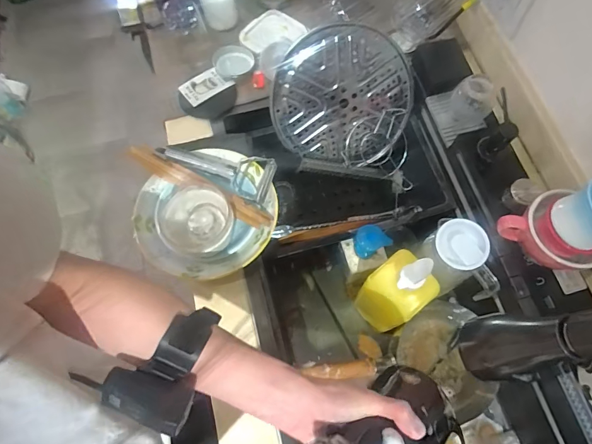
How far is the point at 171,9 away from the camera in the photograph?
61.6 cm

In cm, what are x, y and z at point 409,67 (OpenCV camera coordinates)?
(19.7, -26.8, 65.7)

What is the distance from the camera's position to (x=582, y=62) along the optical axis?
49.5 cm

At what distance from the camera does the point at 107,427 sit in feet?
1.06

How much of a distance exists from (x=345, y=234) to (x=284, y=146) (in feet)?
0.65

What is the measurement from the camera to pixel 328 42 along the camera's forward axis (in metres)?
0.61

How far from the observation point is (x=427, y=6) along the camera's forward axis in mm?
634

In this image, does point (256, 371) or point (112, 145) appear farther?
point (112, 145)

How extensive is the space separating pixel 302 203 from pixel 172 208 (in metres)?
0.25

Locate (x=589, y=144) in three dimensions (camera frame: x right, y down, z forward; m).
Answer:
(0.401, -0.106, 0.499)

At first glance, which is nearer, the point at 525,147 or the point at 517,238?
the point at 517,238

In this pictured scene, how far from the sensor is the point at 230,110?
64.8cm

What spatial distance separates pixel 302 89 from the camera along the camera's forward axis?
0.64m

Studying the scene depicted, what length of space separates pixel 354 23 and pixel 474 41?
23.2 centimetres

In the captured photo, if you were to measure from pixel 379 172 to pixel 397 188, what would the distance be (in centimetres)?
4.6

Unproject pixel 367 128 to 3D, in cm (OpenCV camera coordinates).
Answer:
(13.1, -17.0, 69.3)

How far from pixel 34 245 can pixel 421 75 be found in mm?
657

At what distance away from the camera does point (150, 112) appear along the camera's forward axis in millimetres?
1497

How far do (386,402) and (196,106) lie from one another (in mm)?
522

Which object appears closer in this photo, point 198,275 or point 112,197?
point 198,275

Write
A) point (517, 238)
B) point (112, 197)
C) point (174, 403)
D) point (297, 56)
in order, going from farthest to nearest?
point (112, 197) → point (297, 56) → point (517, 238) → point (174, 403)

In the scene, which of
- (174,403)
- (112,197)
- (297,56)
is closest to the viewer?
(174,403)

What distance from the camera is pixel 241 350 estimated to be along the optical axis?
14.09 inches
